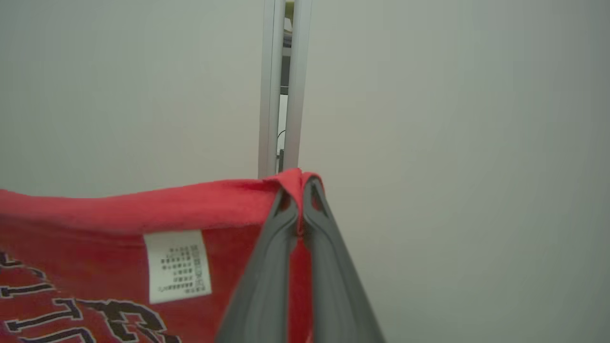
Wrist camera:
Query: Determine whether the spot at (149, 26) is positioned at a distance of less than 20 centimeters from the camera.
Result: No.
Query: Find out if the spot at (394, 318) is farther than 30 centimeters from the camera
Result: Yes.
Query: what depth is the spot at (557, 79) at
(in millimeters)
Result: The depth is 399 millimeters.
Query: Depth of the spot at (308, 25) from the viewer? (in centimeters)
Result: Estimated at 43.6 centimeters.
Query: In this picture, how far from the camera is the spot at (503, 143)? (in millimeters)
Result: It's about 439 millimeters away.
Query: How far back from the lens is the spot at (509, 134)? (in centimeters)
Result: 43.4 centimeters or so.
